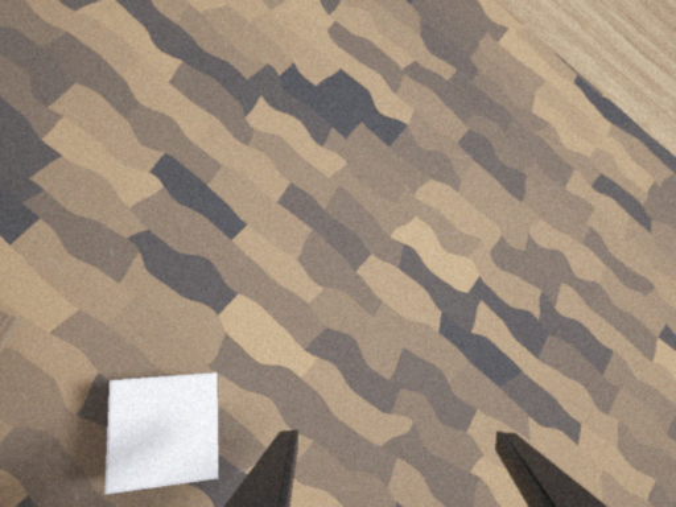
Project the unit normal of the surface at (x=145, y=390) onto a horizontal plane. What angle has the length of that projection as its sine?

Roughly 0 deg

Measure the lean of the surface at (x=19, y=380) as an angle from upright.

Roughly 90 deg

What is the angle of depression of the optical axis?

Roughly 66 deg

